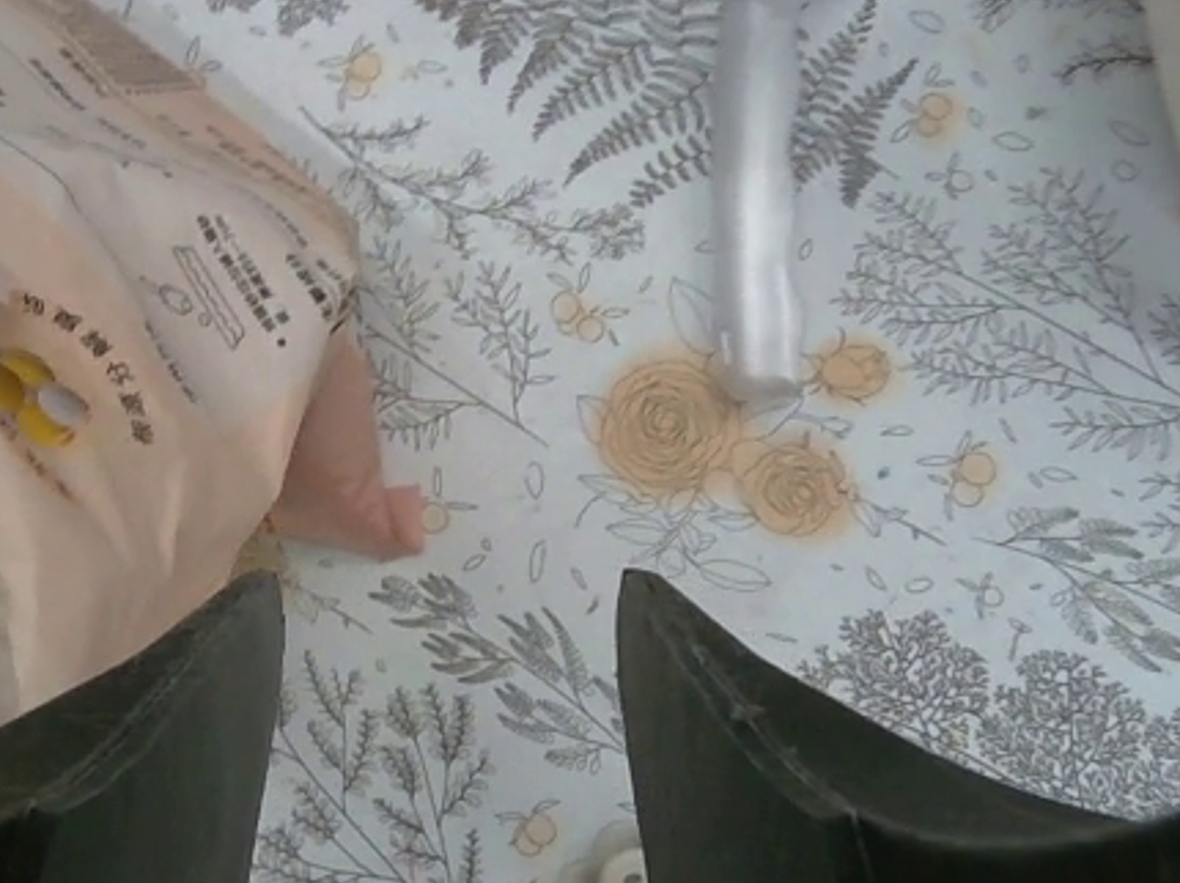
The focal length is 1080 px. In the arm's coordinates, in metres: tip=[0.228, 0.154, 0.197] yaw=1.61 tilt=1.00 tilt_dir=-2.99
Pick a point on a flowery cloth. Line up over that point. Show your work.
Flowery cloth: at (1035, 522)
Spot straight below the gripper: (561, 593)
Error right in the image ~ 0.136 m
Error up in the image ~ 0.021 m
Image right, in the arm's axes = (cos(yaw), sin(yaw)) = (cos(1.61), sin(1.61)) = (-0.039, 0.999)
Image up, in the arm's axes = (-sin(yaw), cos(yaw)) = (-0.999, -0.039)
Move = error right * image right + error up * image up = 0.136 * (-0.039, 0.999) + 0.021 * (-0.999, -0.039) = (-0.026, 0.135) m
Target = tip + move = (0.228, 0.154) + (-0.026, 0.135) = (0.202, 0.289) m
Length of the move = sqrt((-0.026)**2 + 0.135**2) = 0.137 m
Lined up before the move (within 0.02 m)? 0.137 >= 0.02, so no
